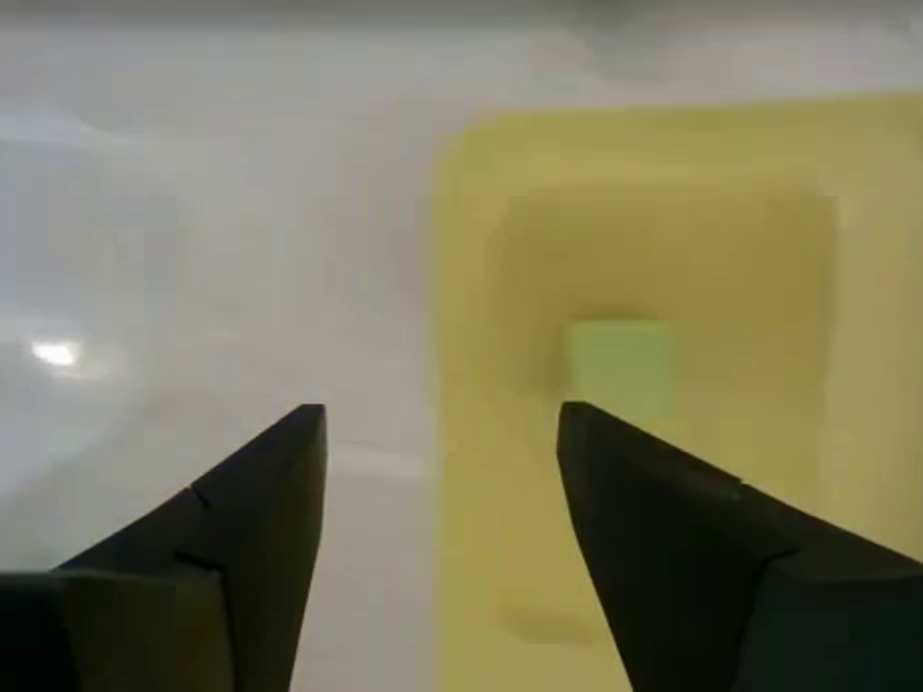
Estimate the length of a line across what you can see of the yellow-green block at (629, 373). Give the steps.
Real span ≈ 3.0 cm
Endpoints: (569, 373), (671, 373)
Span in pixels = 671 − 569 = 102 px
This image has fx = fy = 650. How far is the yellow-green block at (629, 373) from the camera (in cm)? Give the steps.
Depth = focal length × real span ÷ span in pixels = 650 × 3.0 ÷ 102 = 19.1 cm
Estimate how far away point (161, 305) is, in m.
0.274
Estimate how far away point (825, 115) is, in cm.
20.5
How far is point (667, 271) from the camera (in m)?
0.221
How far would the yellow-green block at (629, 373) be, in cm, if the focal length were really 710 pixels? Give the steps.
Depth = focal length × real span ÷ span in pixels = 710 × 3.0 ÷ 102 = 20.9 cm
